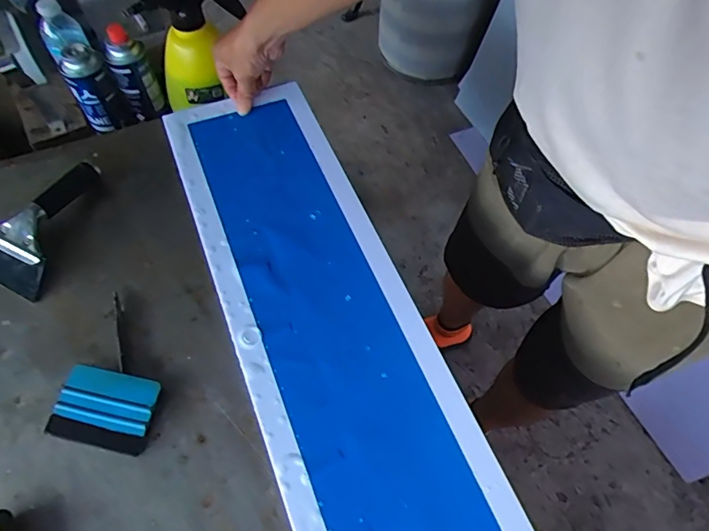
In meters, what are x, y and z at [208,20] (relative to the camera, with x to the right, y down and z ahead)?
(-0.233, -0.390, 0.780)

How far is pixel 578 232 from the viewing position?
1.641 feet

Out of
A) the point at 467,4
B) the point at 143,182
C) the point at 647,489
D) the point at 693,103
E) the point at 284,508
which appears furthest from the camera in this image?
the point at 467,4

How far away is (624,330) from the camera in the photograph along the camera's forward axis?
1.785 feet

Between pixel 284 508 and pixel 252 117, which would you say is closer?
pixel 284 508

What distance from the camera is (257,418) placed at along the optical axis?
485 mm

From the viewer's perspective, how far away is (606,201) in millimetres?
409

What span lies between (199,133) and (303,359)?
0.357 meters

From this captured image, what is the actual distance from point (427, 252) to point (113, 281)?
40.67 inches

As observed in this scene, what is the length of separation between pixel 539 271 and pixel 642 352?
0.153m

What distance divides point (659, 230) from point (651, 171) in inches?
3.69

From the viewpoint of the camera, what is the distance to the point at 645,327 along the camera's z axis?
52.6 cm

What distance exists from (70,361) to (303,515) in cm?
29.5

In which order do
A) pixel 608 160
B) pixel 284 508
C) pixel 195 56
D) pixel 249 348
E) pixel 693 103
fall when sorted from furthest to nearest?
1. pixel 195 56
2. pixel 249 348
3. pixel 284 508
4. pixel 608 160
5. pixel 693 103

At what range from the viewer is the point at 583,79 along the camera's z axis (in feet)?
1.076

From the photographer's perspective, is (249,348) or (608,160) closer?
(608,160)

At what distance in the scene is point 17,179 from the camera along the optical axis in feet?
2.109

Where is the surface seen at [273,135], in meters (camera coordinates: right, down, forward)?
(-0.111, -0.179, 0.672)

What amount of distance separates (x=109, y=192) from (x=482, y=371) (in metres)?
1.016

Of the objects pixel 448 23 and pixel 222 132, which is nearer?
pixel 222 132

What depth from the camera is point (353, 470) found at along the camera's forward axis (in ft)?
1.524

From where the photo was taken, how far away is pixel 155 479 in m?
0.458

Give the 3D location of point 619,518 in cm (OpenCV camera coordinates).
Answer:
(60.7, 58.0, 112.1)
